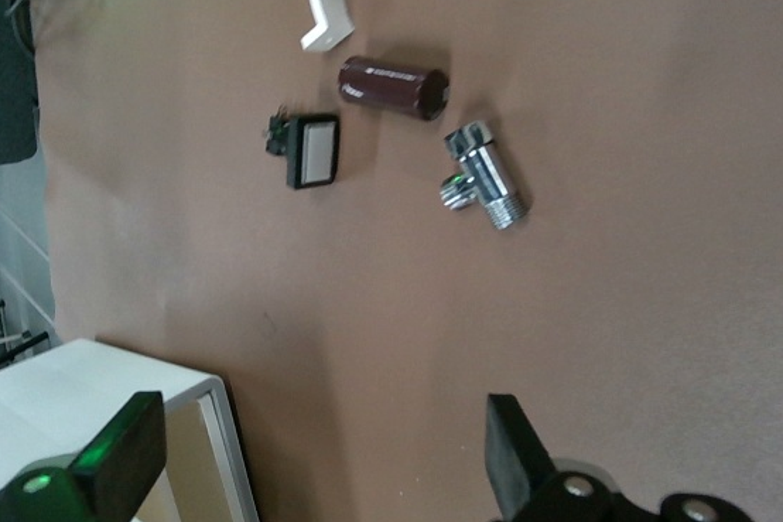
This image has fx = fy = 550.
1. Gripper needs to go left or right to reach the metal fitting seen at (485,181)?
right
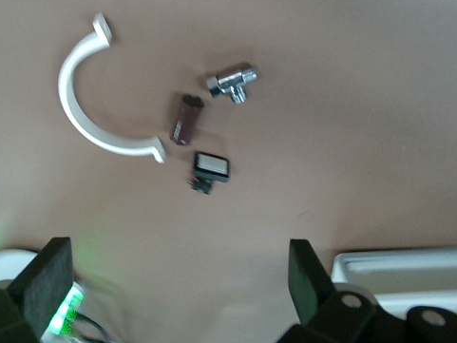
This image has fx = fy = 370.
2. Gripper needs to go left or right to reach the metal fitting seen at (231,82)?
right
